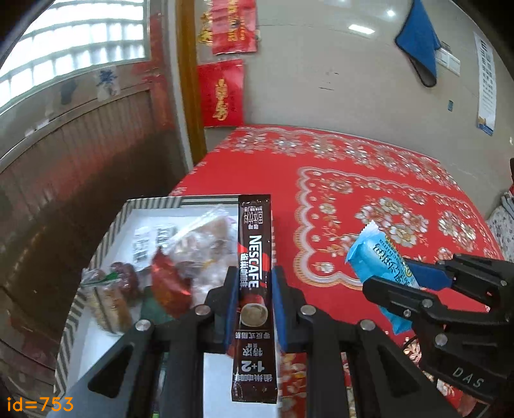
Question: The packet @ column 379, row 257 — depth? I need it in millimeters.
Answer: 109

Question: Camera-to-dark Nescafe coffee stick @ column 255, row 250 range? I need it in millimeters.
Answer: 131

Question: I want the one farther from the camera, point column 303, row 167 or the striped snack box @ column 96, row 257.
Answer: point column 303, row 167

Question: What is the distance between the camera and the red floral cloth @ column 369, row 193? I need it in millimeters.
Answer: 337

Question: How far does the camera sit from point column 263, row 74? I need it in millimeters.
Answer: 543

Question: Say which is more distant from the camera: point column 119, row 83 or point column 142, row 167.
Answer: point column 142, row 167

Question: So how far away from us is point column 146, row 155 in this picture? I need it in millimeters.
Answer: 507

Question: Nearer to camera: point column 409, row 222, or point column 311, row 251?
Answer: point column 311, row 251

